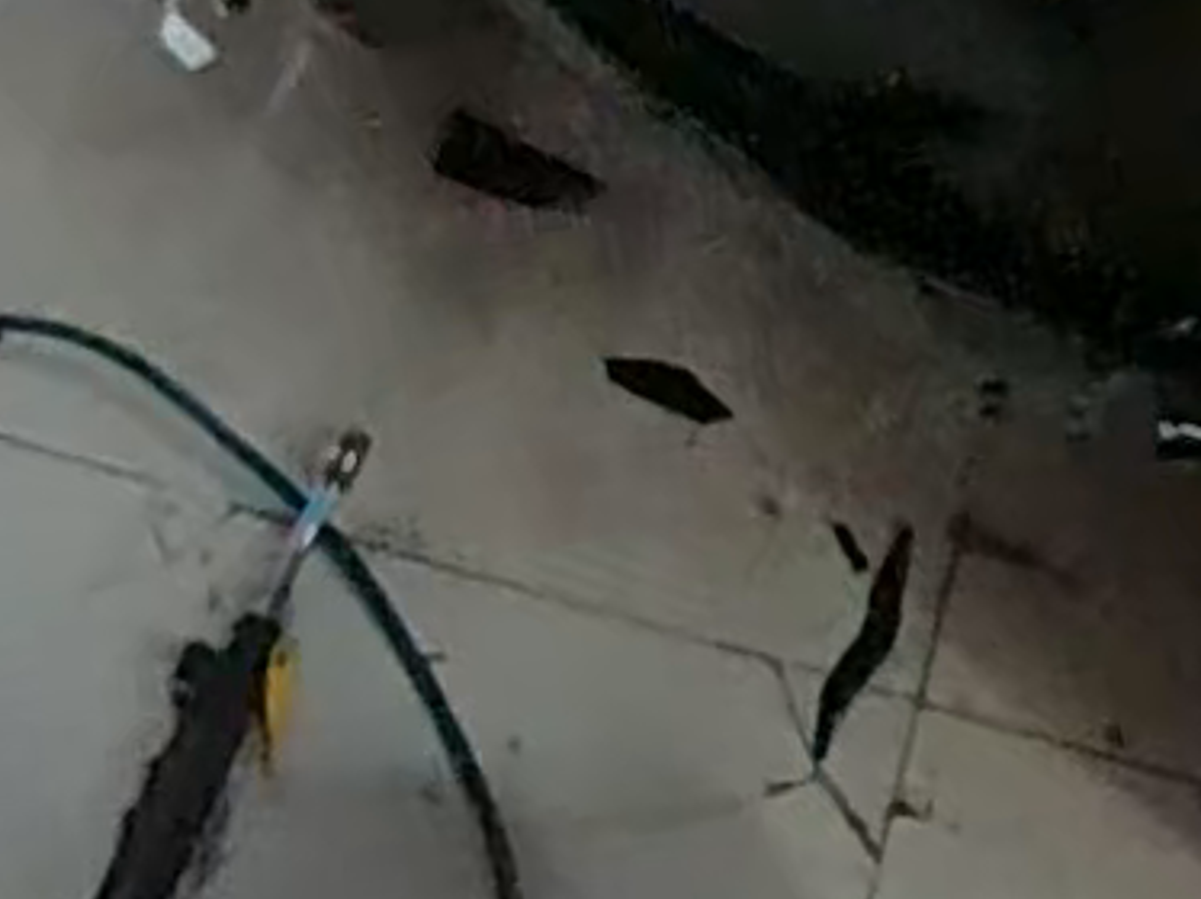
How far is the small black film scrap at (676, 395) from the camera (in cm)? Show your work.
Edges: (602, 361), (734, 414)
Physical span ≈ 6.9 cm
Span in the image = √((734 − 602)² + (414 − 361)²) = 142 px
Focal length ≈ 2040 px
Distance from the camera = focal length × physical span ÷ span in the image = 2040 × 6.9 ÷ 142 = 99.1 cm
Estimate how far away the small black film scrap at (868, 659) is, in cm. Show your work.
Edges: (915, 537), (814, 763)
Physical span ≈ 11.0 cm
Span in the image = √((915 − 814)² + (763 − 537)²) = 248 px
Distance from the camera = focal length × physical span ÷ span in the image = 2040 × 11.0 ÷ 248 = 90.5 cm
